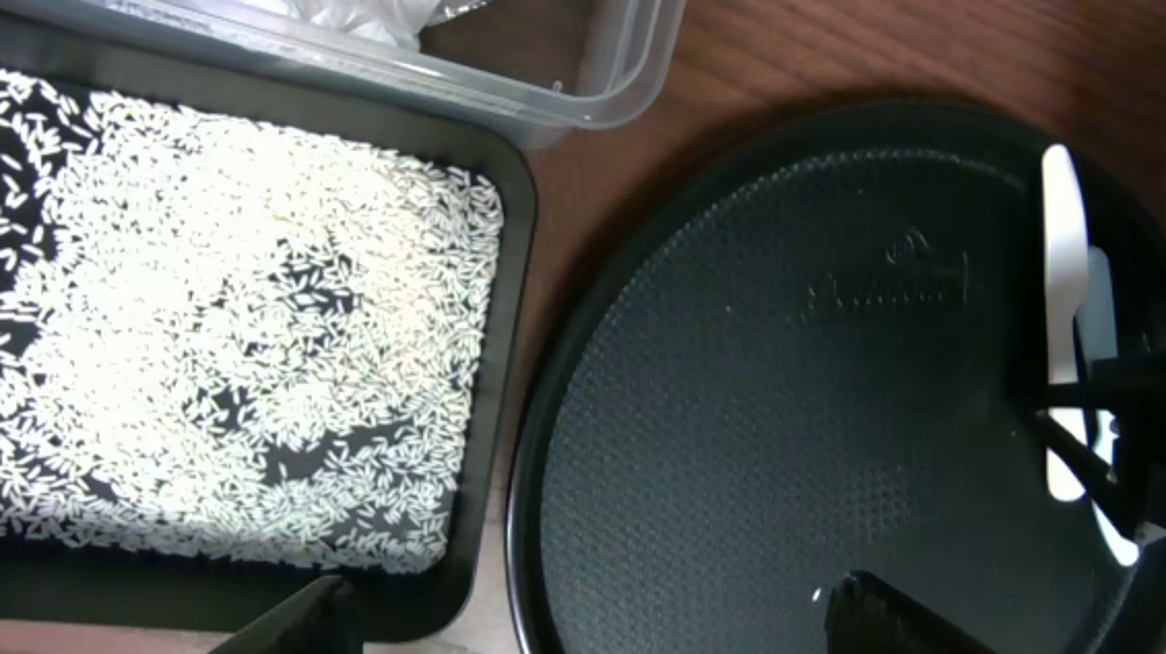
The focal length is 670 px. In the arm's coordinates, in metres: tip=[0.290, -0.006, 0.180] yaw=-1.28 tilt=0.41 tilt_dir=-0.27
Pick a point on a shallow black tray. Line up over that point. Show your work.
Shallow black tray: pixel (7, 578)
Spot straight below the gripper: (497, 403)
Gap right in the image ≈ -0.175 m
Gap up in the image ≈ -0.057 m
Image right, in the arm's axes = (cos(yaw), sin(yaw)) = (cos(-1.28), sin(-1.28)) = (0.287, -0.958)
Image up, in the arm's axes = (-sin(yaw), cos(yaw)) = (0.958, 0.287)
Move = gap right × image right + gap up × image up = -0.175 × (0.287, -0.958) + (-0.057) × (0.958, 0.287) = (-0.105, 0.151) m
Goal = tip + move = (0.290, -0.006) + (-0.105, 0.151) = (0.185, 0.145) m
Distance to move = √((-0.105)² + 0.151²) = 0.184 m
Lined up already (within 0.02 m)? 0.184 ≥ 0.02, so no
